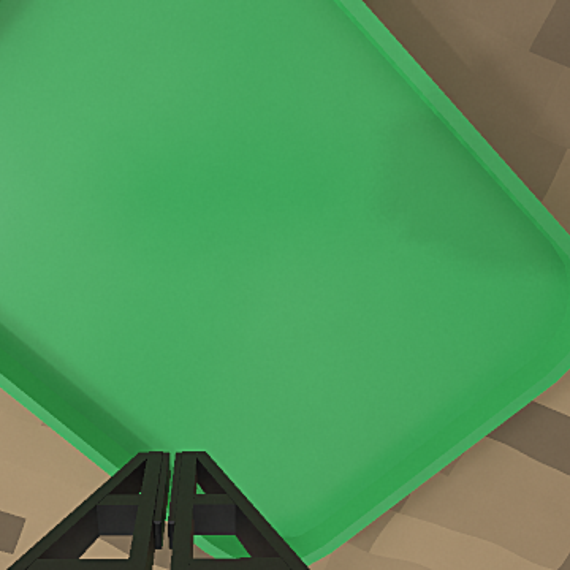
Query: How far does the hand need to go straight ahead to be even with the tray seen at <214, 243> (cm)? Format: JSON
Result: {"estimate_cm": 8.1}
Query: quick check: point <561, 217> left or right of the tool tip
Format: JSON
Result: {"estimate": "right"}
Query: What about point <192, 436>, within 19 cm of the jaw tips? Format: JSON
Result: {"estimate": true}
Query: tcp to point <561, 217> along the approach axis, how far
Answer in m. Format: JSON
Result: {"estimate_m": 0.081}
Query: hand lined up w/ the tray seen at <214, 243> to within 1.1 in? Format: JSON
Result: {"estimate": true}
